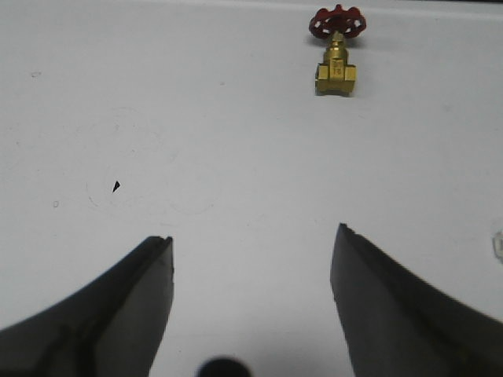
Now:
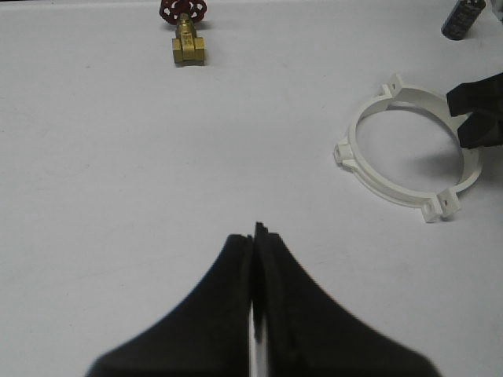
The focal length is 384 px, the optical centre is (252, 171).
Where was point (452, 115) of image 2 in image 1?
out of view
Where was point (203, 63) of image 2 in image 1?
[348, 94]
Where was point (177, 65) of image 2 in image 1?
[318, 93]
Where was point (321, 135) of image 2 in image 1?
[483, 214]
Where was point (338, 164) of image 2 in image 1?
[497, 257]
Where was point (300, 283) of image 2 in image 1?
on the gripper
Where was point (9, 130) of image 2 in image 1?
[140, 149]
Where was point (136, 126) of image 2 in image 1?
[266, 164]
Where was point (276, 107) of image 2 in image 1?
[429, 166]
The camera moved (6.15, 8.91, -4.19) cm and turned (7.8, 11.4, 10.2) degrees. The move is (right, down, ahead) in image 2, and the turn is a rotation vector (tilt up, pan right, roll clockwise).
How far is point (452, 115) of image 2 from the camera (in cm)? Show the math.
In image 1: out of view, so can't triangulate
Depth ≈ 29.4 cm
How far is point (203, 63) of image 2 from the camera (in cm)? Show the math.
In image 1: (348, 94)
Lens distortion: small
Corrected for the turn = (348, 94) rotated by (-7.8, -11.4, -10.2) degrees = (259, 140)
Parallax in y = 140 − 63 = 77 px
Pixels from centre = 140 − 171 = -31 px
Depth = (focal length × move down − pixels from centre × move ahead) ÷ parallax = (384 × 8.91 − (-31) × (-4.19)) ÷ 77 = (3421.44 − 129.89) ÷ 77 = 3291.55 ÷ 77 = 42.7 cm
